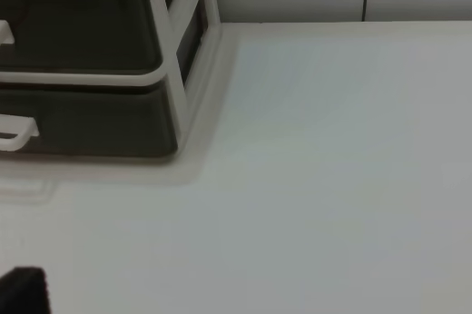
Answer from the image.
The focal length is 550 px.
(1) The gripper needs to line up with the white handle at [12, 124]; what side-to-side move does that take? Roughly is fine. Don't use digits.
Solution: Left by eight inches.
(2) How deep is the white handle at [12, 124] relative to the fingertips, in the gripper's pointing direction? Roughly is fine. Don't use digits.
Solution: Fifteen inches.
